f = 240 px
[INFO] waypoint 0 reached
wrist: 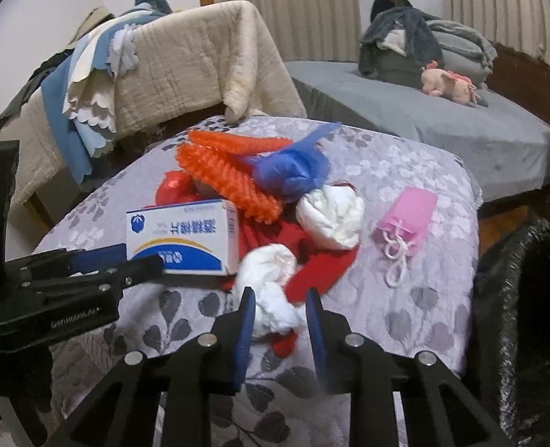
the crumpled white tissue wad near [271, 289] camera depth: 143 millimeters
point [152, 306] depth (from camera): 183 millimeters
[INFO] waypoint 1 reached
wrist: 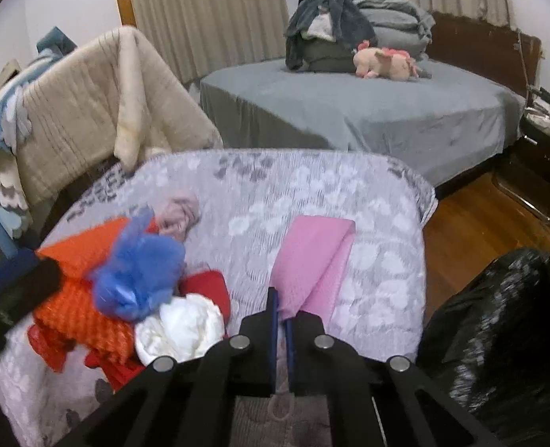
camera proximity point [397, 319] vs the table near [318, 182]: point [397, 319]
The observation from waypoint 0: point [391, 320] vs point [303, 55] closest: point [391, 320]
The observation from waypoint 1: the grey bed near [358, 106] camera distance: 549 millimeters
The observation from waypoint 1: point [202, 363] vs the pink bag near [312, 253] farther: the pink bag near [312, 253]
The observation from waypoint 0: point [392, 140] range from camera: 359 millimeters
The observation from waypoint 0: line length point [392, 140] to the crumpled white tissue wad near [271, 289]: 345 millimeters
